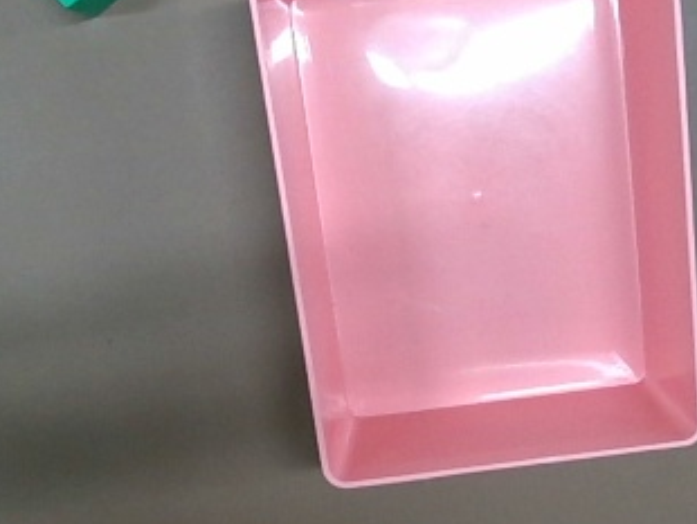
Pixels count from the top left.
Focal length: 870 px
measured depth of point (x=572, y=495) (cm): 64
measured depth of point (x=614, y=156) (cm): 59
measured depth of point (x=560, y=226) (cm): 61
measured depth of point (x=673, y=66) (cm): 50
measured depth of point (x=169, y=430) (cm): 65
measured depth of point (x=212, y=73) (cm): 60
